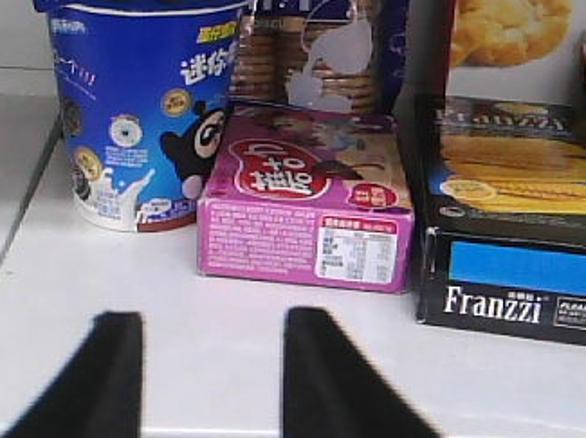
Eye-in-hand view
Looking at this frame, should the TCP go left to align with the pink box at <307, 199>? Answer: No.
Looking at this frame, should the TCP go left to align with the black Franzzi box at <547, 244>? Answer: No.
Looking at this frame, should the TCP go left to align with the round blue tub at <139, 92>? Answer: Yes.
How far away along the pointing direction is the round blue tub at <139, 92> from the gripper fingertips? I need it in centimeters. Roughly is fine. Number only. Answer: 26
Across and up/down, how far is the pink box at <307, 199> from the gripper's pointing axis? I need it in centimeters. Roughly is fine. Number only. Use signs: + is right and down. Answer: (4, 8)
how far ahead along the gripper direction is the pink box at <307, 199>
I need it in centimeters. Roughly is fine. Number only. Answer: 23
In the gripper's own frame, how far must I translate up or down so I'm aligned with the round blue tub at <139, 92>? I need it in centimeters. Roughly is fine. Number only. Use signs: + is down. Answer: 4
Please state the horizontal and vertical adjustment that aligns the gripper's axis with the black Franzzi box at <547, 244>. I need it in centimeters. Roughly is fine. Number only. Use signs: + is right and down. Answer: (12, 7)
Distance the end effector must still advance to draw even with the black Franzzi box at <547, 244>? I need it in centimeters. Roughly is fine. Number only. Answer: 18
